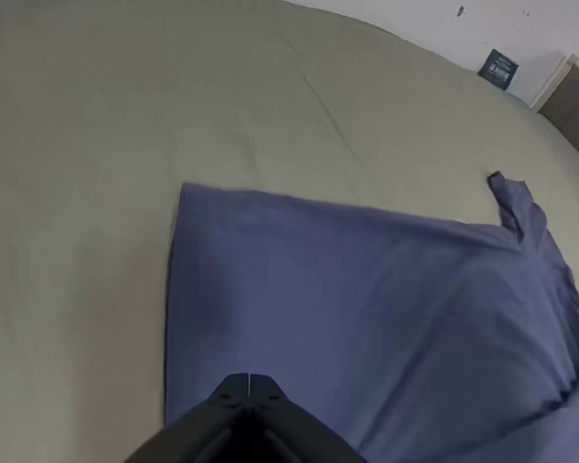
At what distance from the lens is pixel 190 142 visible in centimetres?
32.0

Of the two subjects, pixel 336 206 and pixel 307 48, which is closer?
pixel 336 206

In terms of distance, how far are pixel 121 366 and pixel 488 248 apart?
0.433m

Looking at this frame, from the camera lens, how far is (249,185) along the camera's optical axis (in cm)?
30.9

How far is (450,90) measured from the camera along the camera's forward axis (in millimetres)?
702

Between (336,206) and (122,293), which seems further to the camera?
(336,206)

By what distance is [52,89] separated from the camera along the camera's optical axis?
0.312 metres

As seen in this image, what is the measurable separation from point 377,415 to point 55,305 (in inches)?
10.82

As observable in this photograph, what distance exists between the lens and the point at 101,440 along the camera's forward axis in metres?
0.158

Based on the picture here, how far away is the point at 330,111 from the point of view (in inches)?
16.82

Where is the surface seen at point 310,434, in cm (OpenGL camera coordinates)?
(0.7, -5.2, -7.0)

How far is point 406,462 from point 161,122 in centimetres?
41.7

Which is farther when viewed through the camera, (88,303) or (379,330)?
(379,330)

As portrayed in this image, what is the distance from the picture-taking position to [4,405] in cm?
14.1

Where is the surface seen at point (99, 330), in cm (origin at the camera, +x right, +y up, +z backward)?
(-14.0, -7.4, -19.8)

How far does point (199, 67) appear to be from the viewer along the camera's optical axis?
0.411 metres

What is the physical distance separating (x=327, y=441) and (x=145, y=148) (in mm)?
314

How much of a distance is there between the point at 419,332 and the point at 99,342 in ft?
0.916

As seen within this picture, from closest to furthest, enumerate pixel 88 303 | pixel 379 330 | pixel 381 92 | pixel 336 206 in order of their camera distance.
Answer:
pixel 88 303 < pixel 379 330 < pixel 336 206 < pixel 381 92

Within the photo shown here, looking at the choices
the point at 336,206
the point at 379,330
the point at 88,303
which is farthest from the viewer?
the point at 336,206

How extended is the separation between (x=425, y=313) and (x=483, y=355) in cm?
8.9

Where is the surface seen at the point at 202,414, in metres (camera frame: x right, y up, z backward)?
(-0.023, -0.052, -0.076)

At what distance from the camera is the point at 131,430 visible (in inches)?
6.69
